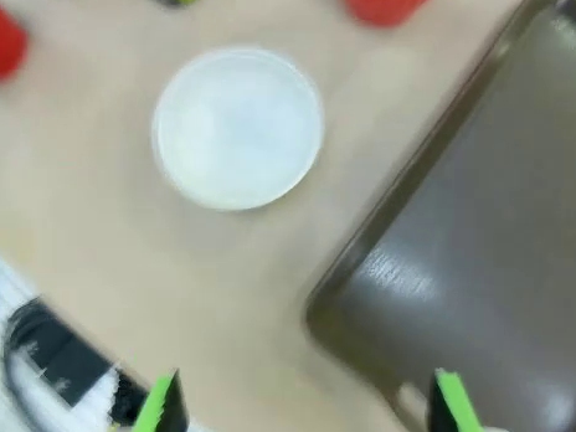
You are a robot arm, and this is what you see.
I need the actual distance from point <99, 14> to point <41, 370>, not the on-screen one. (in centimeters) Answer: About 42.7 cm
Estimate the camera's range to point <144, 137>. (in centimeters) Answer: About 35.6 cm
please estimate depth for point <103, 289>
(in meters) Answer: About 0.355 m
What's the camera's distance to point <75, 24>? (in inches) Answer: About 14.4 in
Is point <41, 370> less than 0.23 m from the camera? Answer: Nope
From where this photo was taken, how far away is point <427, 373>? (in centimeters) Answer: About 33.1 cm
